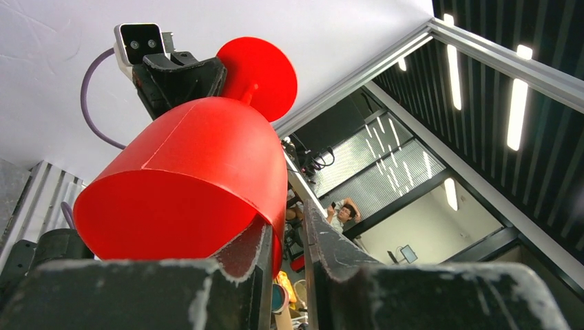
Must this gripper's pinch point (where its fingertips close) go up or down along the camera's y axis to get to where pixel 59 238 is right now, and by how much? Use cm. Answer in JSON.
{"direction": "down", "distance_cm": 8.7}

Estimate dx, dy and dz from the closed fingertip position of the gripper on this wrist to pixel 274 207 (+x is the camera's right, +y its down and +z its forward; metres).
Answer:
(-0.007, -0.001, -0.025)

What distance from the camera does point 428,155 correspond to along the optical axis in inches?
161.17

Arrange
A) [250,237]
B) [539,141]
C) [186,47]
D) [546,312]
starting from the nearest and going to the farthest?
[546,312] → [250,237] → [186,47] → [539,141]

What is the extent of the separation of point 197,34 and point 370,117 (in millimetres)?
4379

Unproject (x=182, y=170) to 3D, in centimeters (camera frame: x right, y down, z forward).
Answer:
(-4.4, 0.2, 11.4)

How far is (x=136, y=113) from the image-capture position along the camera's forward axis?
645mm

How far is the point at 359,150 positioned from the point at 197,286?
180.24 inches

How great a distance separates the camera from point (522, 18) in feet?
6.01

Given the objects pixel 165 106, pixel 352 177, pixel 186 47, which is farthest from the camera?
pixel 352 177

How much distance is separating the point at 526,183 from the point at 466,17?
5.598ft

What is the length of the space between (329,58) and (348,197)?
3701 mm

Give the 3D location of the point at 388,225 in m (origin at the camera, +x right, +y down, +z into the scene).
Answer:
(1.240, 0.810, 4.011)

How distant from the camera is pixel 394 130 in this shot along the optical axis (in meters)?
4.47

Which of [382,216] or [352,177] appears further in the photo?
[352,177]

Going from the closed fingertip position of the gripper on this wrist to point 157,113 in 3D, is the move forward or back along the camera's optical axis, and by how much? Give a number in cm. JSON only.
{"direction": "forward", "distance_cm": 14.1}

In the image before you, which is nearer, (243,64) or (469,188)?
(243,64)

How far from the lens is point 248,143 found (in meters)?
0.15

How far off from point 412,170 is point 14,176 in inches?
162.73

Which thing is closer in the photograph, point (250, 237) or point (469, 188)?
point (250, 237)

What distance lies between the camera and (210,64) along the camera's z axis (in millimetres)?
237

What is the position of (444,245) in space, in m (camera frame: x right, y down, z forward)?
(1.843, 0.998, 3.694)

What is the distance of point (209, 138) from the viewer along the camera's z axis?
0.14 m

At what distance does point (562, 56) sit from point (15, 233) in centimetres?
251.1

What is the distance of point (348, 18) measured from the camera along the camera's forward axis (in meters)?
0.66

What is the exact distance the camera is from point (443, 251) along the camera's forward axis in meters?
3.68

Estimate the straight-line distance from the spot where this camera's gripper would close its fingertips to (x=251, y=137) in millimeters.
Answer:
40
